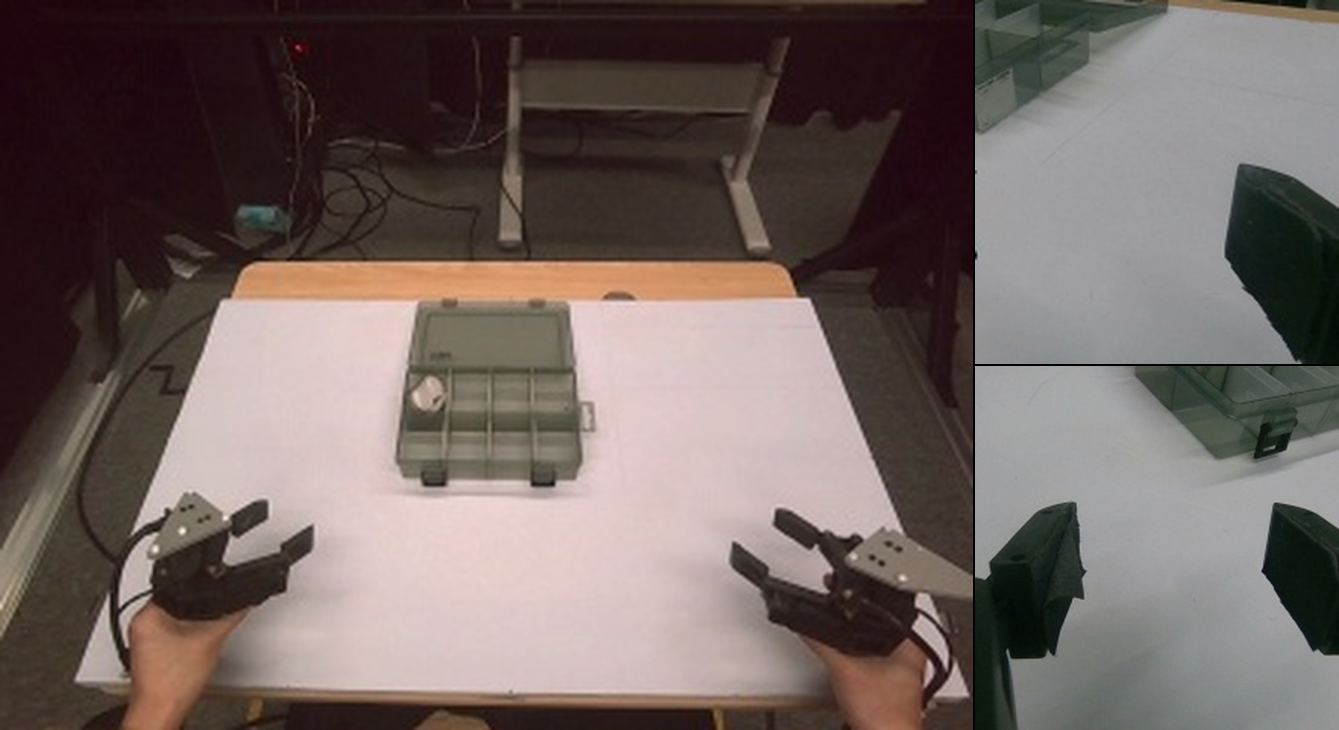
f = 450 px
(1) Which object has the greater depth, the spot at pixel [1336, 306] or the spot at pixel [1171, 115]?
Solution: The spot at pixel [1171, 115].
(2) Which object has the greater depth, the spot at pixel [1059, 314] or the spot at pixel [1131, 82]?
Solution: The spot at pixel [1131, 82].
(3) Which object has the greater depth, the spot at pixel [1200, 288] or the spot at pixel [1065, 142]?
Solution: The spot at pixel [1065, 142].
(4) If I'm looking through this camera, how far away is the spot at pixel [1090, 321] in centimetres?
Solution: About 16.5 centimeters.
(5) Distance from the spot at pixel [1059, 314] to the spot at pixel [1200, 288] in centimetres?
Solution: About 5.6 centimeters.
(6) How far apart, point to point, are the spot at pixel [1171, 115] and the spot at pixel [1065, 142] in centimetres?
Solution: About 7.0 centimeters.
